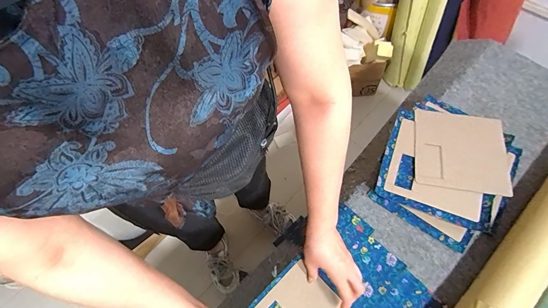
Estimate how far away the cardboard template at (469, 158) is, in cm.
62.2
